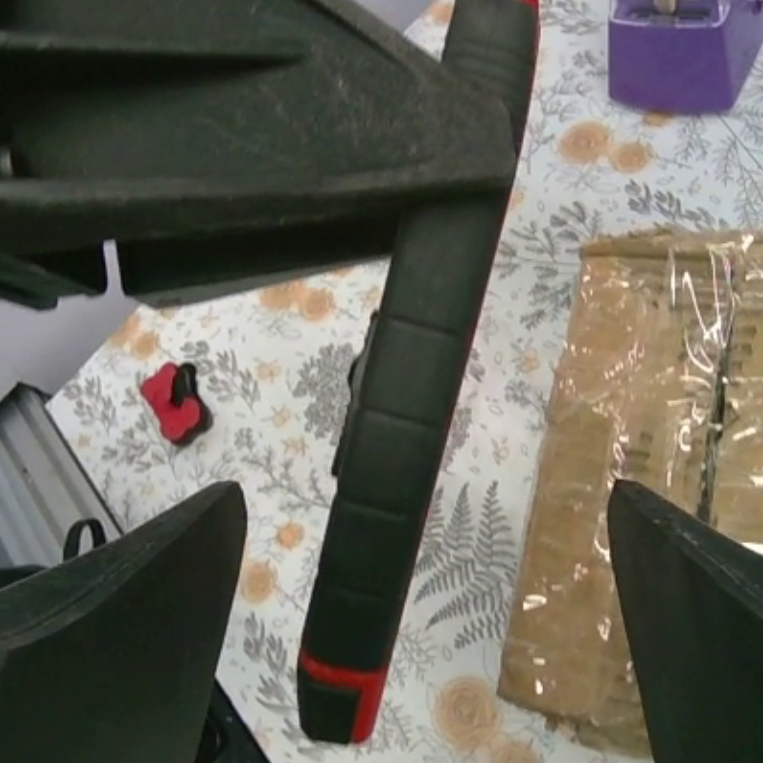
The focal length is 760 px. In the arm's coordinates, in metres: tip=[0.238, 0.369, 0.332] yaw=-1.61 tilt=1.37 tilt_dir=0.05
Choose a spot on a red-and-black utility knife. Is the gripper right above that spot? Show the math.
Red-and-black utility knife: pixel (407, 374)
Going straight down, the gripper lands at: (425, 500)
Offset right in the picture: about 0.011 m (as if seen from straight overhead; perspective puts the point's pixel left of the landing spot)
Offset up in the picture: about 0.009 m
Picture right, in the arm's axes = (cos(yaw), sin(yaw)) = (cos(-1.61), sin(-1.61)) = (-0.039, -0.999)
Picture up, in the arm's axes = (-sin(yaw), cos(yaw)) = (0.999, -0.039)
Move = offset right * picture right + offset up * picture up = 0.011 * (-0.039, -0.999) + 0.009 * (0.999, -0.039) = (0.009, -0.011) m
Target = tip + move = (0.238, 0.369) + (0.009, -0.011) = (0.247, 0.358) m
Distance to move = sqrt(0.009^2 + (-0.011)^2) = 0.014 m
Lined up (within 0.02 m)? 0.014 < 0.02, so yes
